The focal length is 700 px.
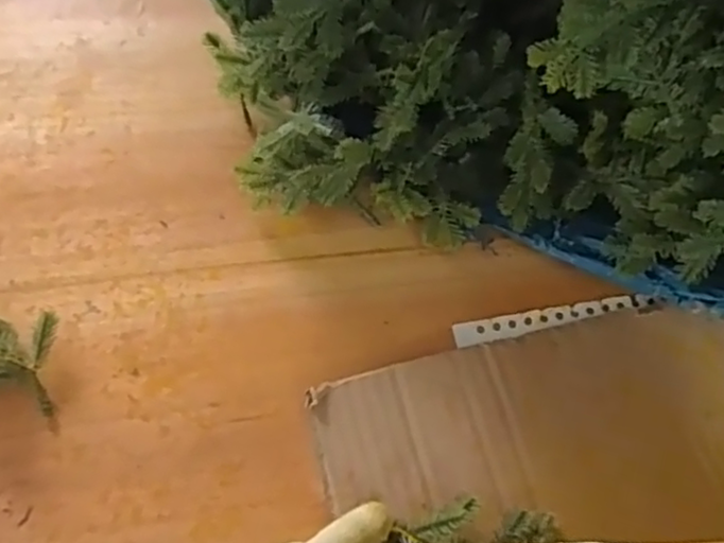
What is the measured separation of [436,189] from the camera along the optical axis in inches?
14.94

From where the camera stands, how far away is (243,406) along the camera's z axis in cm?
34.3

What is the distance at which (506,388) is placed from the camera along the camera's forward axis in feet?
1.124

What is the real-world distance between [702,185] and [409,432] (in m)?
0.184

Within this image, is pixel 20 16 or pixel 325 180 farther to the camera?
pixel 20 16

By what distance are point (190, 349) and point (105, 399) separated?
0.046 meters

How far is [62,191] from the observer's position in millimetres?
397

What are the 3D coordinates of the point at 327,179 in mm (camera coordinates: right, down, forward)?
(-18, -49, 366)

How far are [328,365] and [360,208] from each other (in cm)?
9.4

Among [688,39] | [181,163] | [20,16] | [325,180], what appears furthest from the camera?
[20,16]

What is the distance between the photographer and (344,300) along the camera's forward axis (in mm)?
369

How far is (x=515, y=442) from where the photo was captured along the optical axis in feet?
1.085

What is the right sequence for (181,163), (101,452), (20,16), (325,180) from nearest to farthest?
(101,452) → (325,180) → (181,163) → (20,16)

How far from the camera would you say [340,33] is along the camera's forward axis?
36.8cm

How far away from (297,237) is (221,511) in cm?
14.6

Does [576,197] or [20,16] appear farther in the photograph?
[20,16]

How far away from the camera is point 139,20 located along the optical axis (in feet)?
1.531

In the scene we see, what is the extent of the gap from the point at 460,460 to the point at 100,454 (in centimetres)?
16.7

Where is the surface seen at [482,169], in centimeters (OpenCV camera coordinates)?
(6.6, -5.6, 38.0)

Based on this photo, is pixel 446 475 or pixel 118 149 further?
pixel 118 149

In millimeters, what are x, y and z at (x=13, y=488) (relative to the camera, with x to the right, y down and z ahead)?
(-157, 97, 321)

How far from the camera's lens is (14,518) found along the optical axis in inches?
12.46

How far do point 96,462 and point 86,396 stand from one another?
0.033 m
